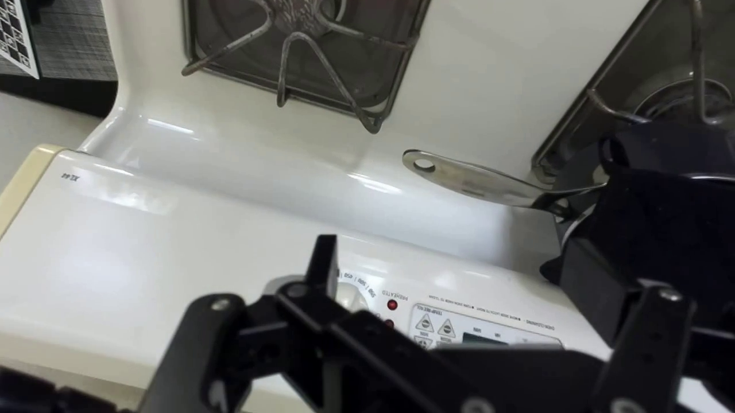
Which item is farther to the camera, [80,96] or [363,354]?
[80,96]

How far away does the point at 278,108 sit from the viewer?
1.598 feet

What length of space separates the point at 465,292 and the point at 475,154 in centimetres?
19.0

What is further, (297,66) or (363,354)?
(297,66)

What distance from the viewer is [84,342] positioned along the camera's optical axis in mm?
316

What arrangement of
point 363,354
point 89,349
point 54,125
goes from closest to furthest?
point 363,354 < point 89,349 < point 54,125

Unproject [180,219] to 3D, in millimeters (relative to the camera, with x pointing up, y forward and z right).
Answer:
(-10, 370, -167)

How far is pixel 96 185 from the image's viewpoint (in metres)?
0.370

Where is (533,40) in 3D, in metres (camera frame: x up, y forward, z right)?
(0.160, 0.401, 0.155)

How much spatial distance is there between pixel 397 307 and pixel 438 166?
187 millimetres

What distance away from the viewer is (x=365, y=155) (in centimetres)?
51.6

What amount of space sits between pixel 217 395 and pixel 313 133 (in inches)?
17.44

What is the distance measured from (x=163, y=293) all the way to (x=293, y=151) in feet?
0.745

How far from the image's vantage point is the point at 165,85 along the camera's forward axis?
0.481 meters

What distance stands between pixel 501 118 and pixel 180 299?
36.9cm

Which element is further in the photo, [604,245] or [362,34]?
[362,34]

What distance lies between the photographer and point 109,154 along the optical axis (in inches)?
17.61

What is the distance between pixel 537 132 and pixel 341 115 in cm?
22.3

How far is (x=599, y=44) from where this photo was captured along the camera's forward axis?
1.300 feet

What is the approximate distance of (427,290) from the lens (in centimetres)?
38.5

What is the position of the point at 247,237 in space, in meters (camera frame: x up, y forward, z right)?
(-0.026, 0.373, -0.109)

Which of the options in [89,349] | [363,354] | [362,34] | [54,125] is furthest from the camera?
[54,125]

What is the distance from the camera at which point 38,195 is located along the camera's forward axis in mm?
357
